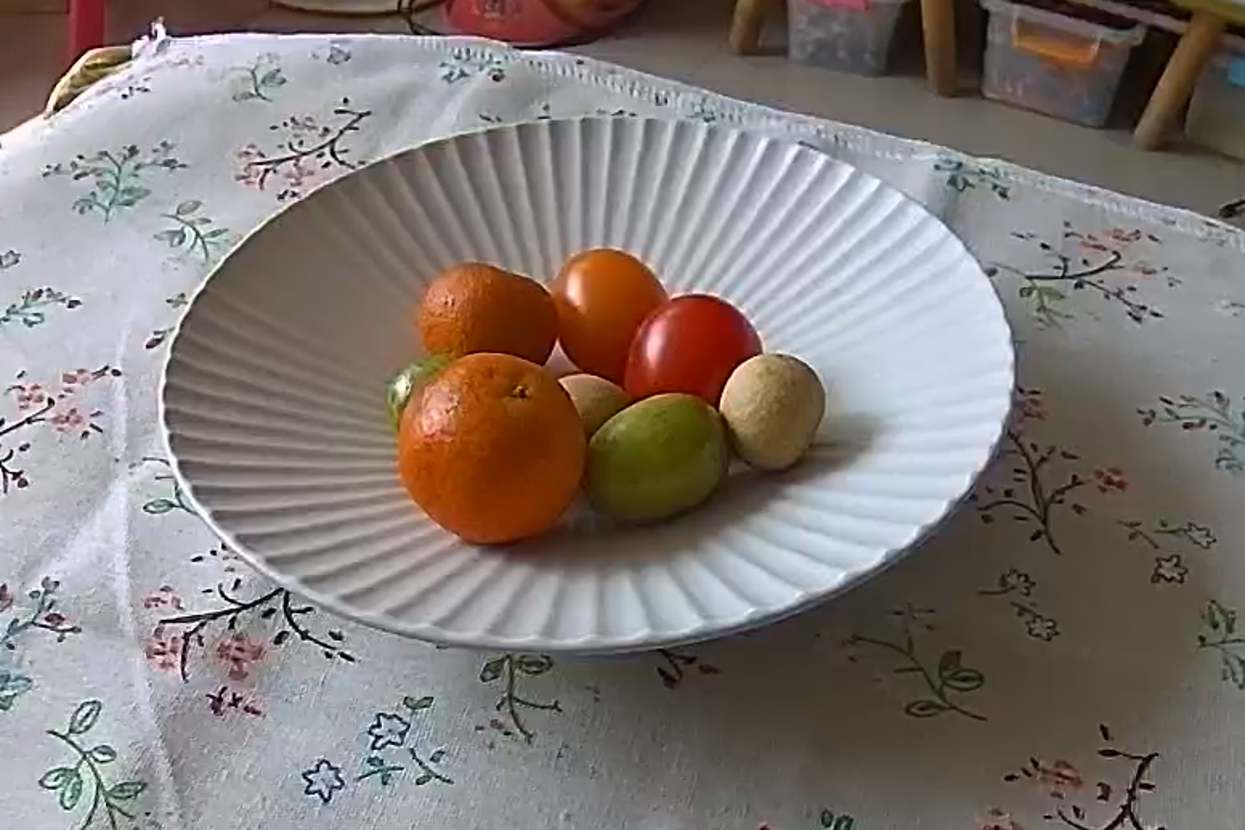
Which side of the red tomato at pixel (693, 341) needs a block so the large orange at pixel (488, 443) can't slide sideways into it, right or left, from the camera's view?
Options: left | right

left

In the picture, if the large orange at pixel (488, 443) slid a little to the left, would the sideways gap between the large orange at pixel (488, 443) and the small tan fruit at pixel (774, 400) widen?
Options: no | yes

yes

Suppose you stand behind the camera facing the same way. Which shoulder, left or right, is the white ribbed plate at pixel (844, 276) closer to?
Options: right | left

right

